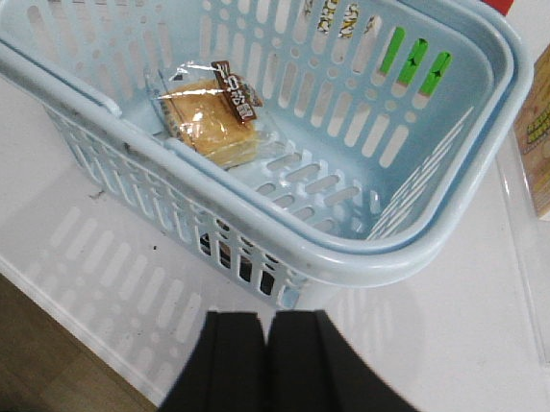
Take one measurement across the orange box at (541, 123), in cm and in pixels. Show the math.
Actual size ≈ 16.6 cm
Opposite edges: (541, 55), (541, 219)
Size in pixels = 219 - 55 = 164 px
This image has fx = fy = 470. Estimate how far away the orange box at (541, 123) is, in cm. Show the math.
Depth = focal length × actual size / size in pixels = 470 × 16.6 / 164 = 47.6 cm
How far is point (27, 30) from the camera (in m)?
0.315
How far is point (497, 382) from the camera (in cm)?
38.4
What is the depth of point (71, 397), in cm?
107.3
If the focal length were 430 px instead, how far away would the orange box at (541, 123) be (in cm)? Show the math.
Depth = focal length × actual size / size in pixels = 430 × 16.6 / 164 = 43.5 cm
